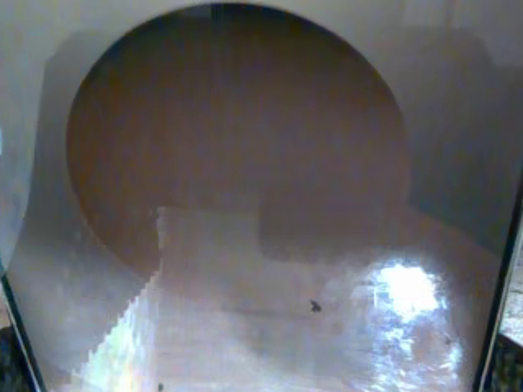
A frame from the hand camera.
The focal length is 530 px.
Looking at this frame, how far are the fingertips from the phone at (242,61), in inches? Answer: ~2.1 in
